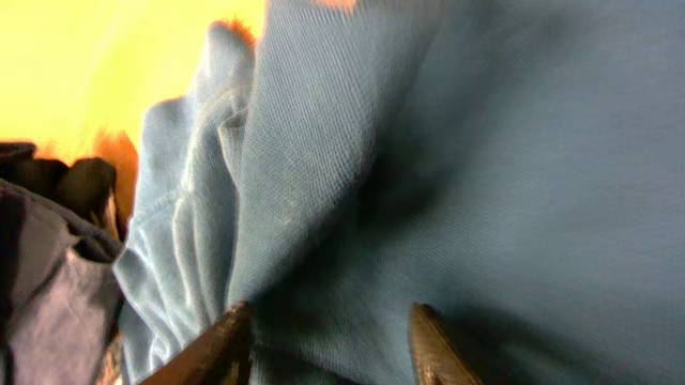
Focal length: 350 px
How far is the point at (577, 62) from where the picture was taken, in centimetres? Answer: 8.3
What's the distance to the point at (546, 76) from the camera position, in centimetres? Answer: 8.7
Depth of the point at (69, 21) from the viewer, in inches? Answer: 16.6
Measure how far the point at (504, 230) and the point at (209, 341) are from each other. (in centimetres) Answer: 7.8
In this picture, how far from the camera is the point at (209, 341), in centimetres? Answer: 6.9
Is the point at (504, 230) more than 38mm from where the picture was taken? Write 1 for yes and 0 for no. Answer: 1
